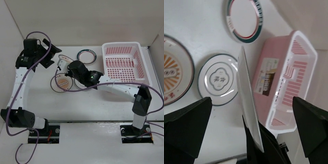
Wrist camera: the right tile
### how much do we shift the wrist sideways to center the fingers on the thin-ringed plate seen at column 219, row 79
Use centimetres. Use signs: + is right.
-12.1

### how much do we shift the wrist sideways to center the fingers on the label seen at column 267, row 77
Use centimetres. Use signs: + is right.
5.1

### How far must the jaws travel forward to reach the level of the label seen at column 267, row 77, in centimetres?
27.7

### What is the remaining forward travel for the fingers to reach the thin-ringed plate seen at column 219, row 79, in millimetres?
226

